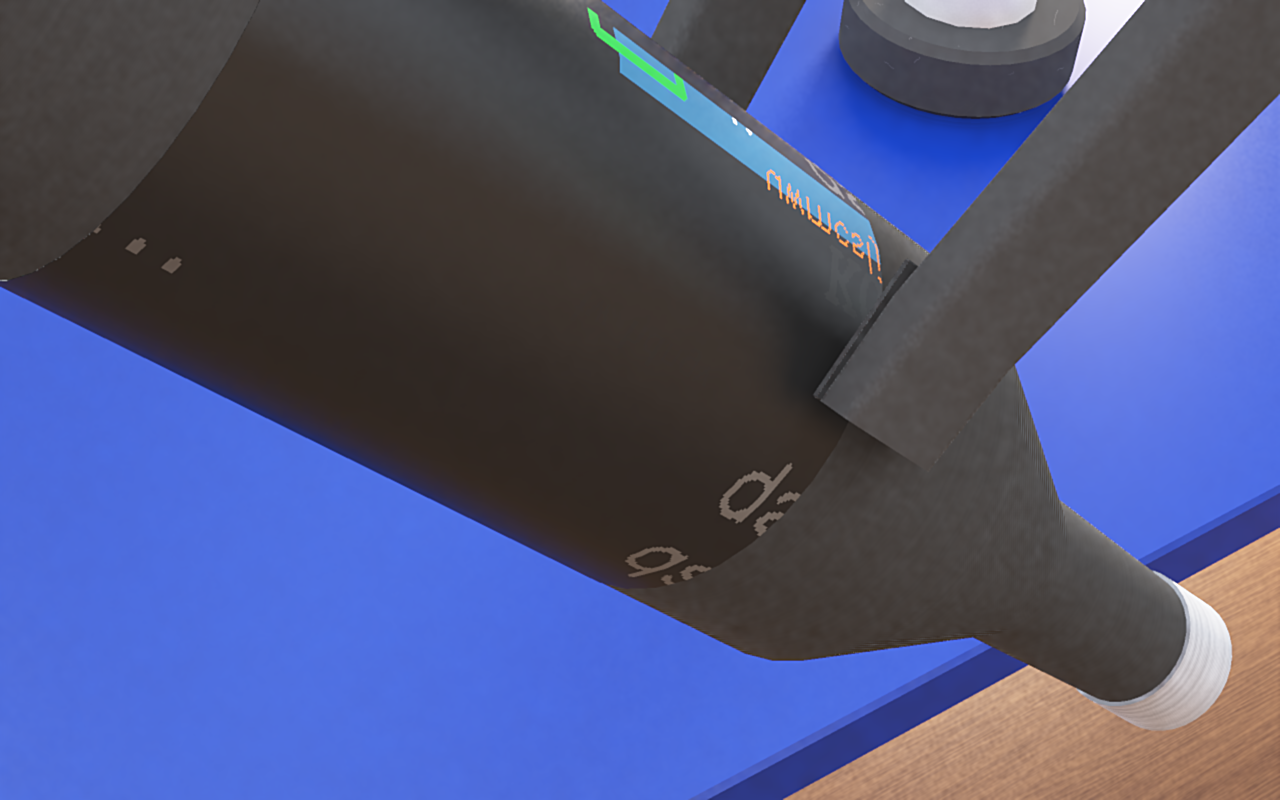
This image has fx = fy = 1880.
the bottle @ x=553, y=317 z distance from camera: 10 inches
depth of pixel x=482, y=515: 11 inches
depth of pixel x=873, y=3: 33 inches
